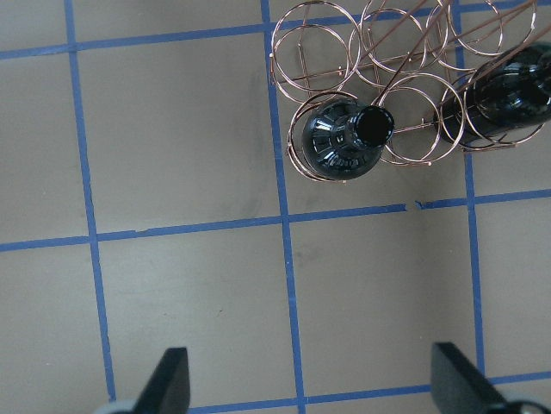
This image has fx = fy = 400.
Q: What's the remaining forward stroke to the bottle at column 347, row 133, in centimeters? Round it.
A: 12 cm.
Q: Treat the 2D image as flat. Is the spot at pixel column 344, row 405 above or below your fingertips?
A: Below.
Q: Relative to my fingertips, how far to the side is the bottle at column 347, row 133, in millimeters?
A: Right 34 mm.
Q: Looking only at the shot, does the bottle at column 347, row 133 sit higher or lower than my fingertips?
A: Higher.
